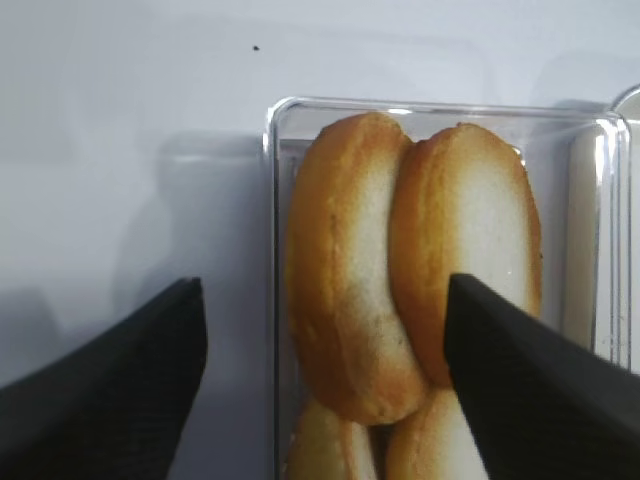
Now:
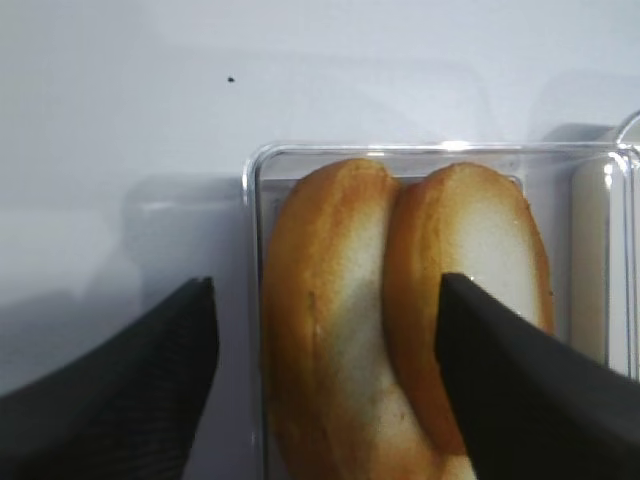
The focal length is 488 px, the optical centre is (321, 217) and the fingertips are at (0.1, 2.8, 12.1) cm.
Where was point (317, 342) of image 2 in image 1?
[335, 258]
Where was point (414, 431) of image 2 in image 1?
[409, 358]
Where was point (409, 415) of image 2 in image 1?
[406, 343]
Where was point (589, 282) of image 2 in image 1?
[579, 246]
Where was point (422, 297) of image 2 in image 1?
[425, 235]
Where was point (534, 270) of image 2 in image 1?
[527, 232]
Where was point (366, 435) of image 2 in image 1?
[369, 347]
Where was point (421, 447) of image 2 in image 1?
[414, 374]
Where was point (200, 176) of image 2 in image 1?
[224, 134]
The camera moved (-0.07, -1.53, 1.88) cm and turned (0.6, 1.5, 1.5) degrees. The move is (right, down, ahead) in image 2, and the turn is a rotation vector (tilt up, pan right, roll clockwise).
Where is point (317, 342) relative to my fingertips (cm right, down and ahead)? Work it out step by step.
In image 1: (335, 258)
Lens distortion: small
Without the rotation = (335, 258) rotated by (-0.6, -1.5, -1.5) degrees = (323, 263)
Disparity in y = 263 − 342 = -79 px
Pixels from centre = 263 − 217 = 46 px
Depth = (focal length × move down − pixels from centre × move ahead) / disparity = (488 × (-1.53) − 46 × 1.88) / (-79) = (-746.64 − 86.48) / (-79) = -833.12 / (-79) = 10.5 cm
Right of the camera = (x − centre x) × depth / focal length = (317 − 321) × 10.5 / 488 = -0.1 cm
Down from the camera = (y − centre y) × depth / focal length = (342 − 217) × 10.5 / 488 = 2.7 cm
From the fingertips = (right, down, depth) − fingertips = (-0.1, 2.7, 10.5) − (0.1, 2.8, 12.1) = (-0.2, -0.1, -1.6) cm
Between the fingers? yes
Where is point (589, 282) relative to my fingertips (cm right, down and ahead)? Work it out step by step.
In image 1: (579, 246)
Lens distortion: small
Without the rotation = (579, 246) rotated by (-0.6, -1.5, -1.5) degrees = (564, 244)
Disparity in y = 244 − 282 = -38 px
Pixels from centre = 244 − 217 = 27 px
Depth = (focal length × move down − pixels from centre × move ahead) / disparity = (488 × (-1.53) − 27 × 1.88) / (-38) = (-746.64 − 50.76) / (-38) = -797.4 / (-38) = 21.0 cm
Right of the camera = (x − centre x) × depth / focal length = (589 − 321) × 21.0 / 488 = 11.5 cm
Down from the camera = (y − centre y) × depth / focal length = (282 − 217) × 21.0 / 488 = 2.8 cm
From the fingertips = (right, down, depth) − fingertips = (11.5, 2.8, 21.0) − (0.1, 2.8, 12.1) = (11.4, 0.0, 8.9) cm
Between the fingers? no
